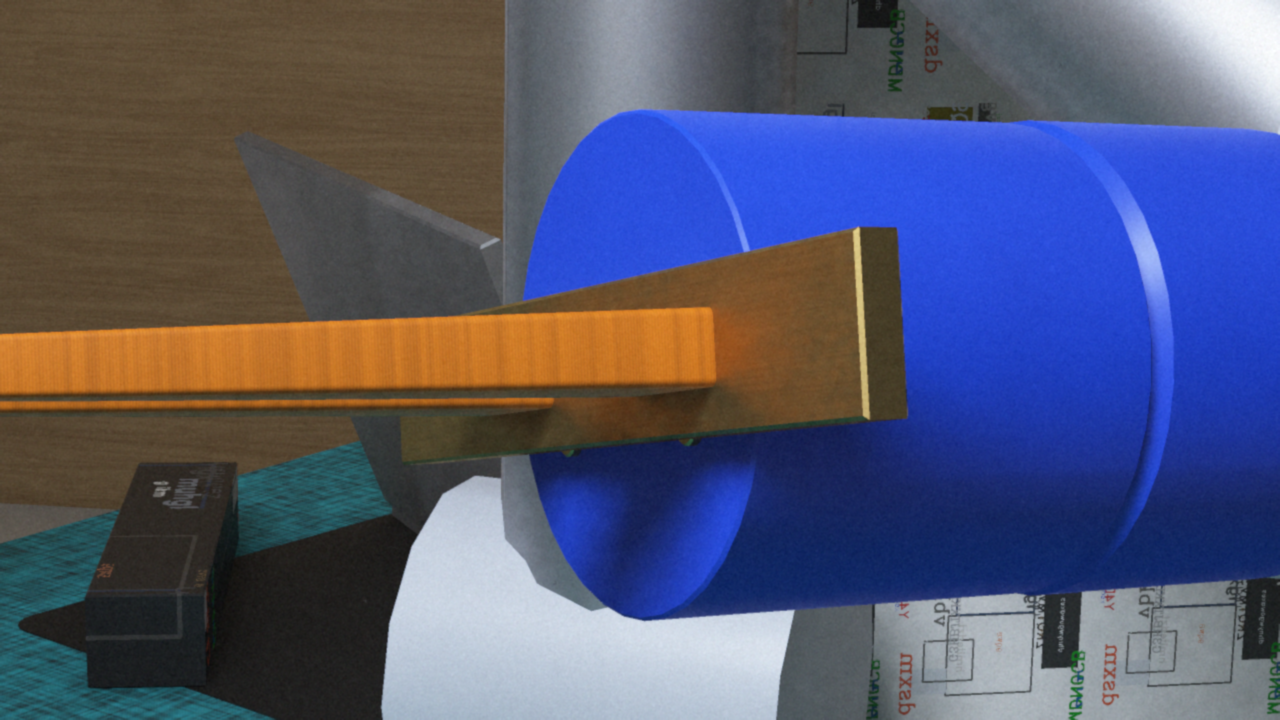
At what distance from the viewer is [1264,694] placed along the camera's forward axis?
0.692 meters

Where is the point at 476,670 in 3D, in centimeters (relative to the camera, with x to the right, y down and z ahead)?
(-3.8, 7.2, 57.5)

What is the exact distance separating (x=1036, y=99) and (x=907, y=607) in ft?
0.768

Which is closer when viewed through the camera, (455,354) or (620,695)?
(455,354)

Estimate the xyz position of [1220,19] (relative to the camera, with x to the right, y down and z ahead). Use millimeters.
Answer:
(100, -59, 428)

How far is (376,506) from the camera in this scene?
46.61 inches

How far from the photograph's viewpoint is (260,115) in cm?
412.9

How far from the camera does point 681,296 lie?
0.310m

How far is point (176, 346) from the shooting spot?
282 millimetres

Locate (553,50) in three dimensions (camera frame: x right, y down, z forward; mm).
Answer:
(-19, -69, 551)

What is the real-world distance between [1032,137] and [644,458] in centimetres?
7.3

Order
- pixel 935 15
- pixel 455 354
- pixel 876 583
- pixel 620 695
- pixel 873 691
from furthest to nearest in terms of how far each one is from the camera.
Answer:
pixel 873 691 > pixel 620 695 > pixel 935 15 > pixel 876 583 > pixel 455 354

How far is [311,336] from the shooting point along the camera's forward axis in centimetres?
28.7

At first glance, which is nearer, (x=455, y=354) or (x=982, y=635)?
(x=455, y=354)

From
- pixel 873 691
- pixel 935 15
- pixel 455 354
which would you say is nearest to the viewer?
pixel 455 354

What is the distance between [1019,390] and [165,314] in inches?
157.25

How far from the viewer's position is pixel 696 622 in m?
0.562

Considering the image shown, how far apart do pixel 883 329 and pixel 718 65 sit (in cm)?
27.8

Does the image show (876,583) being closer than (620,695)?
Yes

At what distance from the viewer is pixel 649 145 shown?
1.081 feet

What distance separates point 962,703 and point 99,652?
15.07 inches

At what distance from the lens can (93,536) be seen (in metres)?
1.127

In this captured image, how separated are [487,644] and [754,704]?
0.214 feet
